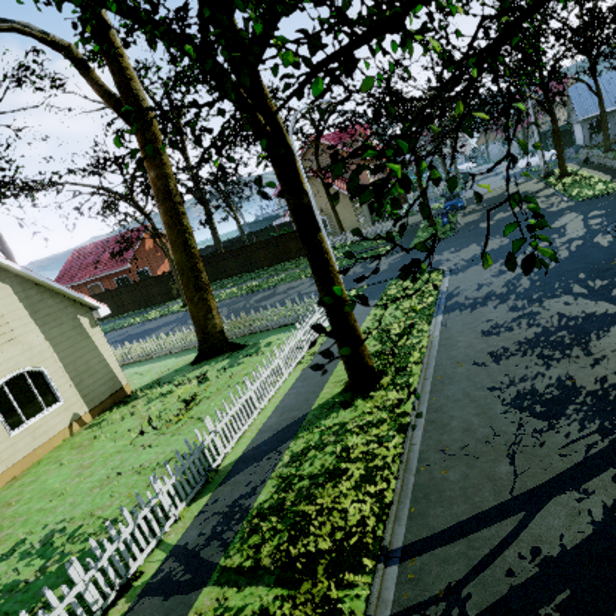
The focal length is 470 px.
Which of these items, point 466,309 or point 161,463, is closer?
point 161,463

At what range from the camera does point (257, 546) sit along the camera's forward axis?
25.9 feet

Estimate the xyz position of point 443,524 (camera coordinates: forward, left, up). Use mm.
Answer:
(6928, -2067, -3303)

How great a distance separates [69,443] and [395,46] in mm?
14989

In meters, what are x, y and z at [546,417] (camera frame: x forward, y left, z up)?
(8.34, -4.49, -2.06)

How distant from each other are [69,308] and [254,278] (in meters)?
21.7

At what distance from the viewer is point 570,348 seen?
34.2ft

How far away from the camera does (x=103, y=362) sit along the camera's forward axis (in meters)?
18.6

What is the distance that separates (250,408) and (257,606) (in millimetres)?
7003

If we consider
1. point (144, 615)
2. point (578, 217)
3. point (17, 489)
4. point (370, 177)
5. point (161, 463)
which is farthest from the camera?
point (370, 177)

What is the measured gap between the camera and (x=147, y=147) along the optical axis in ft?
18.5

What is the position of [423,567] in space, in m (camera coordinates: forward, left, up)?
(6.34, -1.62, -3.61)

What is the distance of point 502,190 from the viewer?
40689 millimetres

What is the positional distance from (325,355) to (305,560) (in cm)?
400

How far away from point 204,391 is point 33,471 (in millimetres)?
5118

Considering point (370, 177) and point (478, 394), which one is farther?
point (370, 177)

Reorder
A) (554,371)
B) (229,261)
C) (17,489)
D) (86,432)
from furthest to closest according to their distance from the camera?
1. (229,261)
2. (86,432)
3. (17,489)
4. (554,371)

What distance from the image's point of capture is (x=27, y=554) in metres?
10.4

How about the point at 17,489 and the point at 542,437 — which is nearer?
the point at 542,437

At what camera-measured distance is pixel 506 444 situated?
808 centimetres

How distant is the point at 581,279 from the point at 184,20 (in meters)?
12.8

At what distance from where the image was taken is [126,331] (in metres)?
36.0

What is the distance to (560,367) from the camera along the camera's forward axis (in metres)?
9.80
